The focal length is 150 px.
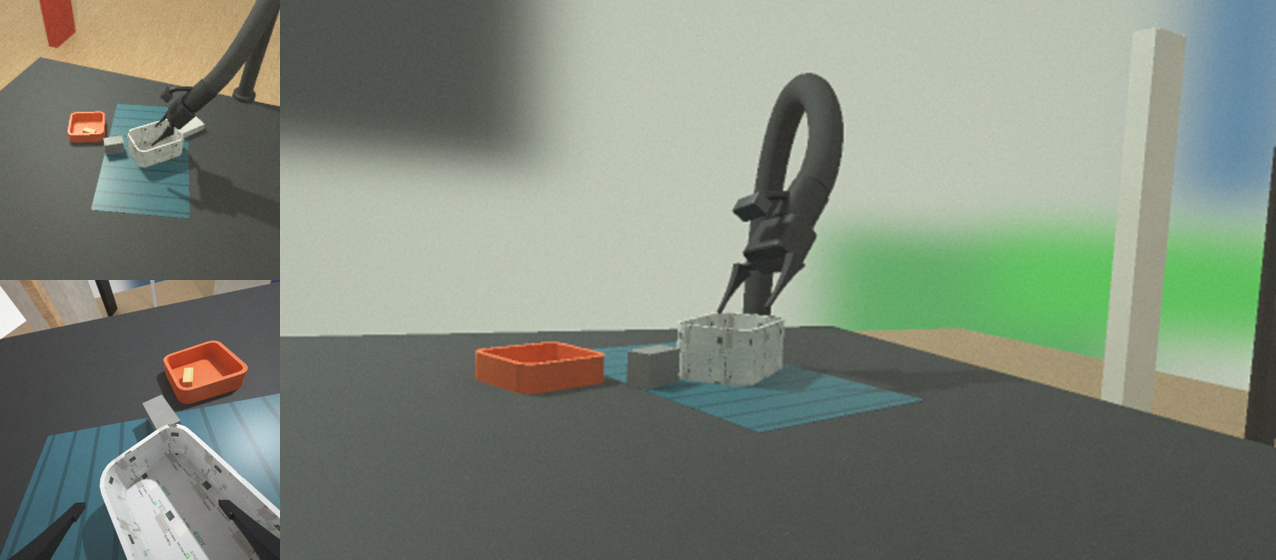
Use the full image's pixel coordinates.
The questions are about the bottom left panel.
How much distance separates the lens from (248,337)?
35.5 cm

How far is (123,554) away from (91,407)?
0.264 metres

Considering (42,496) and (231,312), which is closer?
(42,496)

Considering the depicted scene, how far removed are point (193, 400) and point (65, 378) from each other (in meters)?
0.374

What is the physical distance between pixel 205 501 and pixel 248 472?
0.068m

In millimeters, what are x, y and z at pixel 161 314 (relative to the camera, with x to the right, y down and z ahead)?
(80, -391, 566)

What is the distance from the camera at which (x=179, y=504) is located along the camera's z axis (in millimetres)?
188

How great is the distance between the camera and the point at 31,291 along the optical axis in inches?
44.09

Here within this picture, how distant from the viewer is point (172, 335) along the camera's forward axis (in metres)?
0.451

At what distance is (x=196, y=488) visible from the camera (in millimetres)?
194

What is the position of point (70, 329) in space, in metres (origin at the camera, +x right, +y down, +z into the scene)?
(-0.318, -0.411, 0.713)

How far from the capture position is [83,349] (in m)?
0.547

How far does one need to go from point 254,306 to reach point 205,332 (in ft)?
0.578

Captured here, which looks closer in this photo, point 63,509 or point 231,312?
point 63,509

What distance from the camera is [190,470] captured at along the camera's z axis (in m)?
0.208

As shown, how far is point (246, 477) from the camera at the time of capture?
18.9 cm

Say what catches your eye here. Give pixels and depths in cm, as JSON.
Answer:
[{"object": "block", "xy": [159, 412], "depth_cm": 23.0}, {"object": "bin", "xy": [182, 503], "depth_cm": 18.8}, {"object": "tray", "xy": [205, 369], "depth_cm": 32.2}]
